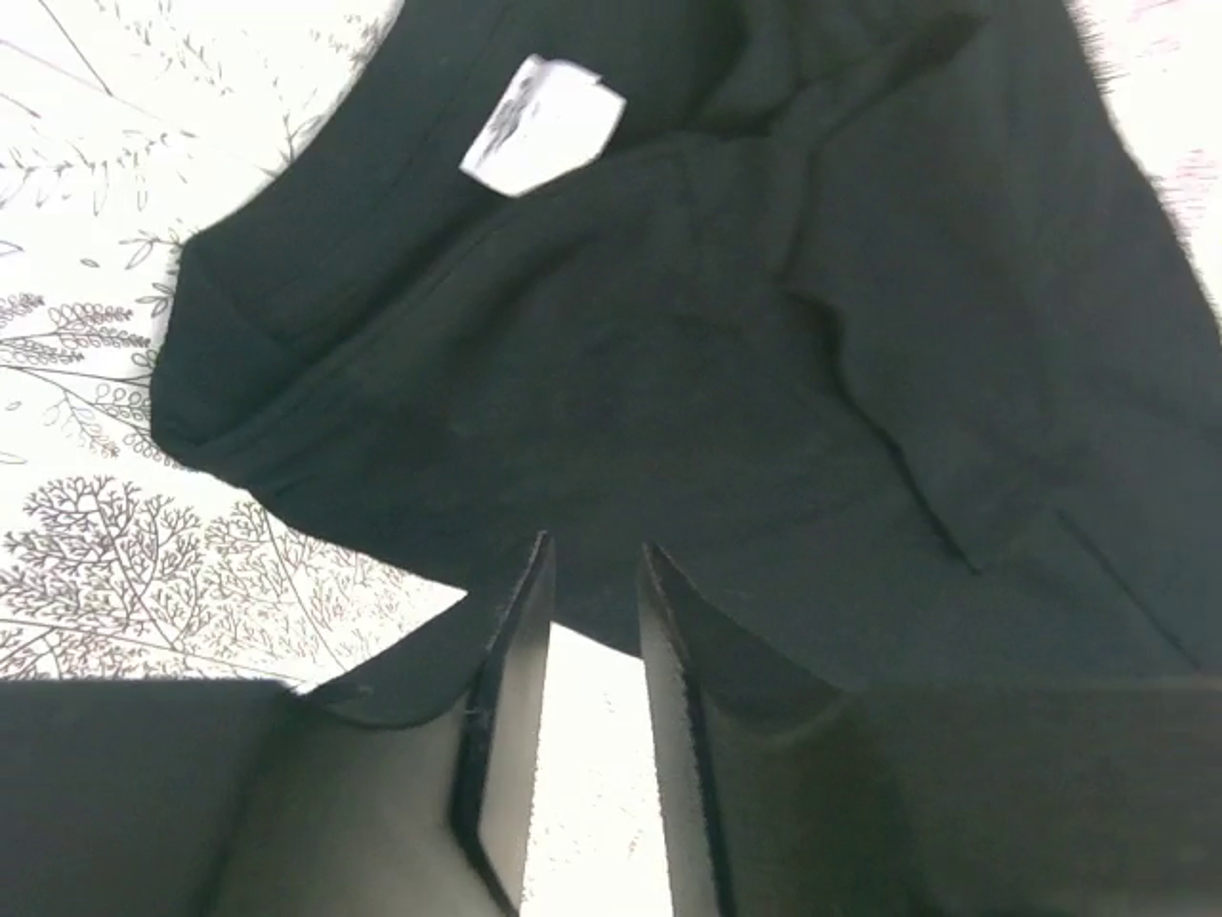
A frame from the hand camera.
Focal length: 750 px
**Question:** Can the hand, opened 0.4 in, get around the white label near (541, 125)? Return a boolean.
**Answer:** false

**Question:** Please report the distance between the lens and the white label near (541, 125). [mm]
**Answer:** Looks like 182 mm.

